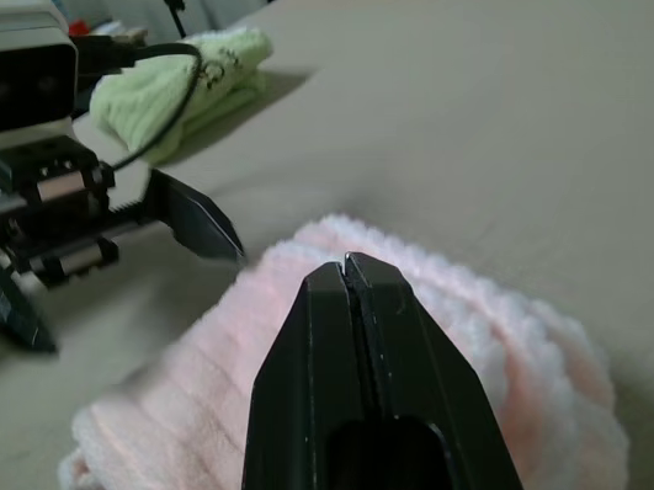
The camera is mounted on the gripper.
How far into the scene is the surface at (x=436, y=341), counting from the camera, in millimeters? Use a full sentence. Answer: The range from the camera to the surface at (x=436, y=341) is 70mm.
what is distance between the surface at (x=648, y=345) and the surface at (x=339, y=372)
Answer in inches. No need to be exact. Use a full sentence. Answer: From the surface at (x=648, y=345) to the surface at (x=339, y=372) it is 6in.
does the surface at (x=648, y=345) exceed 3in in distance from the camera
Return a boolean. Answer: True
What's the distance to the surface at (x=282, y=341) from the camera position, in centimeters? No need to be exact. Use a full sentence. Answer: The range from the camera to the surface at (x=282, y=341) is 7cm.
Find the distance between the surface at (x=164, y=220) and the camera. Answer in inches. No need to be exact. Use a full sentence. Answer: From the viewpoint of this photo, the surface at (x=164, y=220) is 9in away.
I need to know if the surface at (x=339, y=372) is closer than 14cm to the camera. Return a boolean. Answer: True
